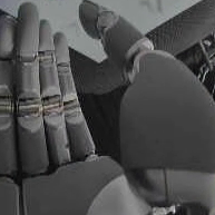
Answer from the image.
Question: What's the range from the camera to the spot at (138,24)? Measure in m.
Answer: 0.252 m or so.

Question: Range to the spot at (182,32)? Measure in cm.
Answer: Maybe 39.4 cm.

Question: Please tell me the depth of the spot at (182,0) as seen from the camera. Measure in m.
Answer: Somewhere near 0.222 m.

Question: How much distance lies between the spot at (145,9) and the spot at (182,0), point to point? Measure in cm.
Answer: Estimated: 7.9 cm.

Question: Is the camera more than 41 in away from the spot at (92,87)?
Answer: No.

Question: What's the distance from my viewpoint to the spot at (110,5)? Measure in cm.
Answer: I'd estimate 17.8 cm.

